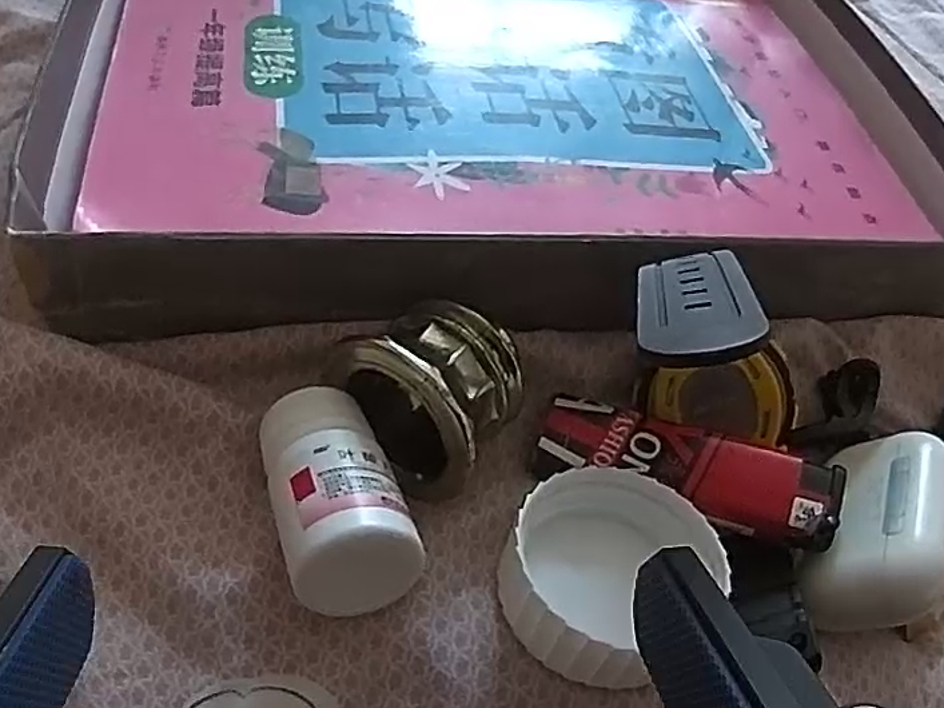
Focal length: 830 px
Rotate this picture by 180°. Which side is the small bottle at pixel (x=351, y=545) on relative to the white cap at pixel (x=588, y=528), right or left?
Right
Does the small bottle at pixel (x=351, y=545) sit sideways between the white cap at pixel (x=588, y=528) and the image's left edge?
Yes
